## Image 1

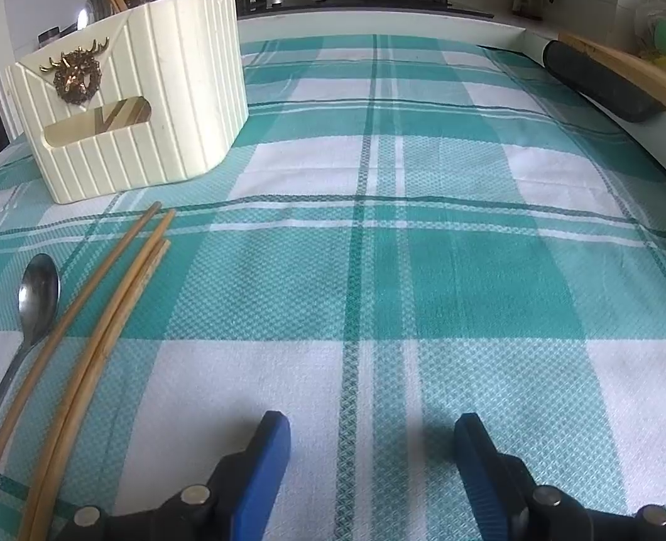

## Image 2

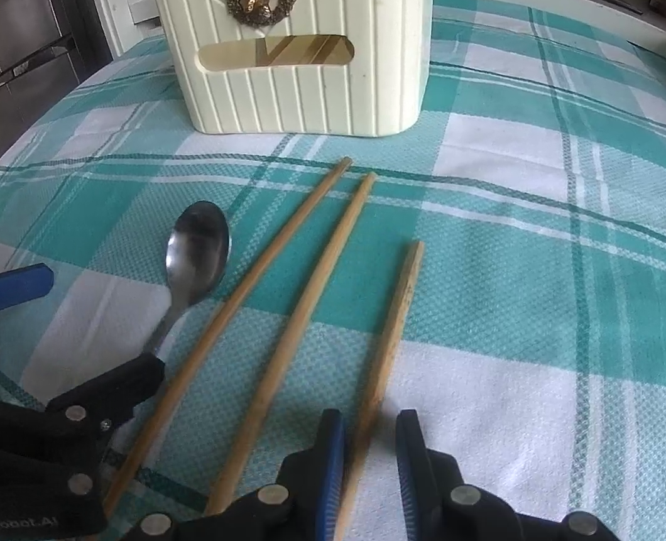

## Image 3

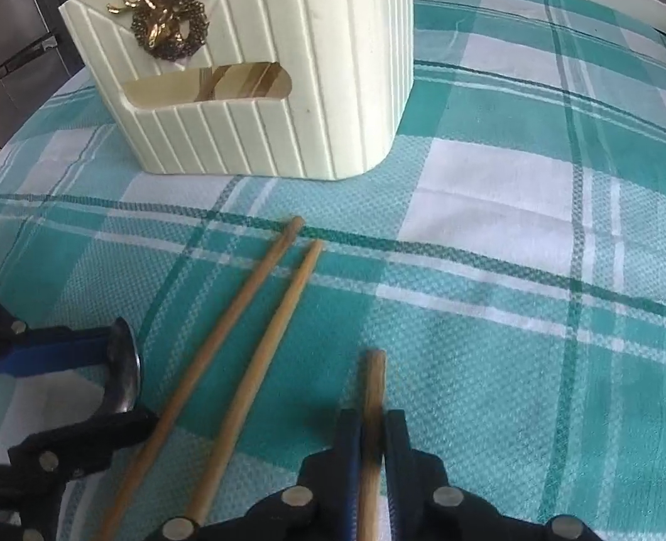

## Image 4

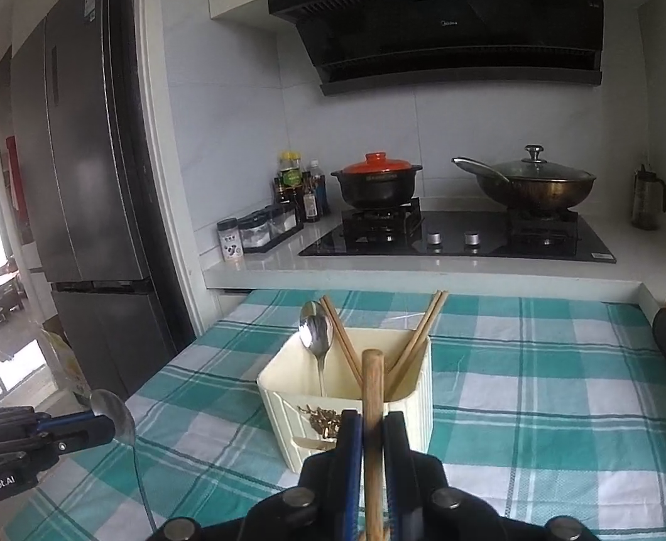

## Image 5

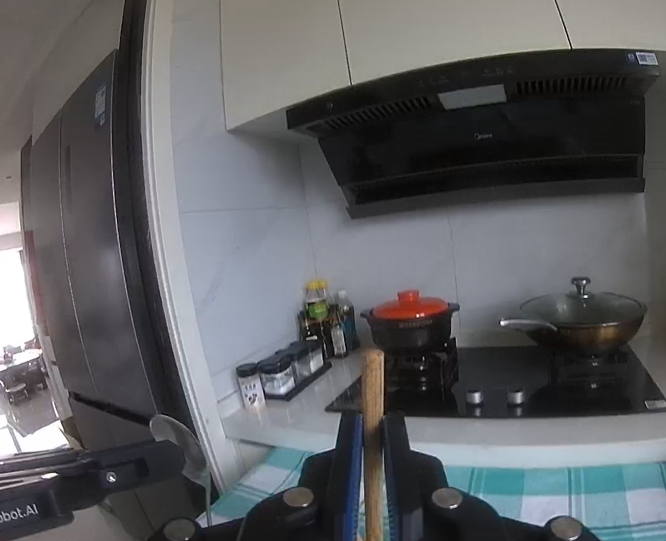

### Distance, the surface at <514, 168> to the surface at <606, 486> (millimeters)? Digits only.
804

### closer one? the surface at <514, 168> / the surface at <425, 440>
surface at <425, 440>

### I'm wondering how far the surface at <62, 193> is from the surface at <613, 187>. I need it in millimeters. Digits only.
1695

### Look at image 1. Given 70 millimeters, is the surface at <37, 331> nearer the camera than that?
no

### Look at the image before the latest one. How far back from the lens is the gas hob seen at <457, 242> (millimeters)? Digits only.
902

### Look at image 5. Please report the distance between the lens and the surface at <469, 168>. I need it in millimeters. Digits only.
980

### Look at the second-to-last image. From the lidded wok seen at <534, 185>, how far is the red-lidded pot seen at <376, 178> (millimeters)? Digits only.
396

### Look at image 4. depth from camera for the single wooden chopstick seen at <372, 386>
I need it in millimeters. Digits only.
128

